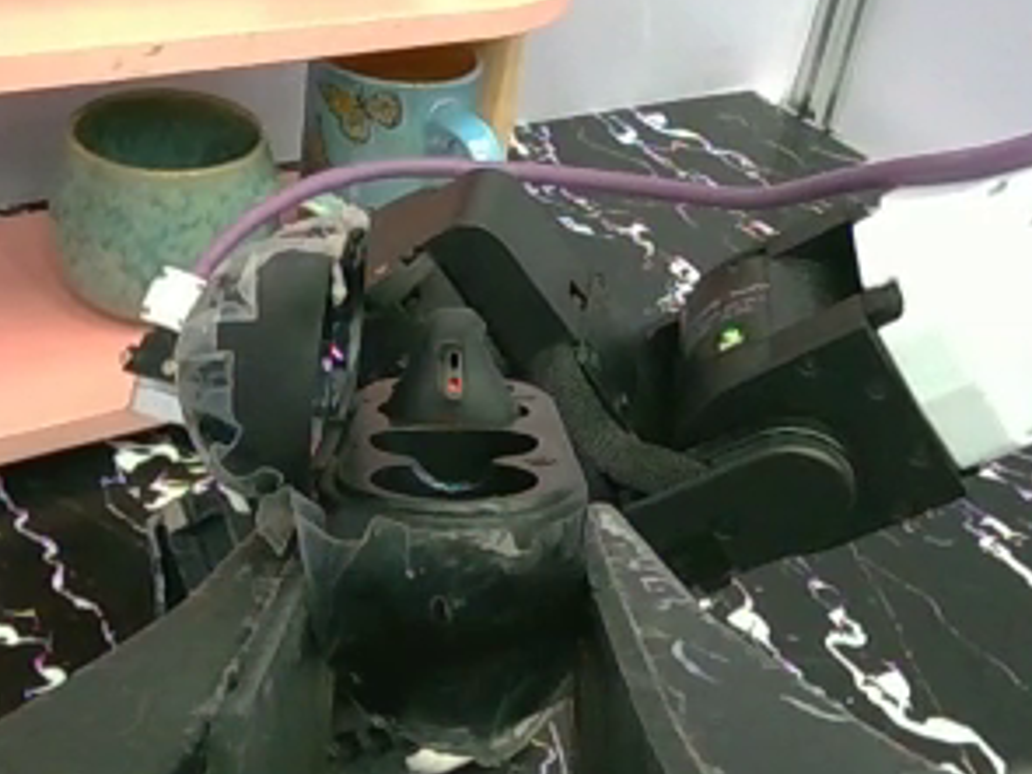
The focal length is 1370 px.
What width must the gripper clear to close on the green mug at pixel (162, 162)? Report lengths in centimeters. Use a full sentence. The green mug at pixel (162, 162) is roughly 10.7 cm across.
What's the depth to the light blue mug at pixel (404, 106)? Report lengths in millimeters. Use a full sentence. Measured from the camera, the light blue mug at pixel (404, 106) is 640 mm away.
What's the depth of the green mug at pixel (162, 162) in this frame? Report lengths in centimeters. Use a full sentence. From where the picture was taken, the green mug at pixel (162, 162) is about 65.7 cm away.
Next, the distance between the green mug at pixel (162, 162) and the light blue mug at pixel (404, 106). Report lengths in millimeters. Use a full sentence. The green mug at pixel (162, 162) and the light blue mug at pixel (404, 106) are 121 mm apart.
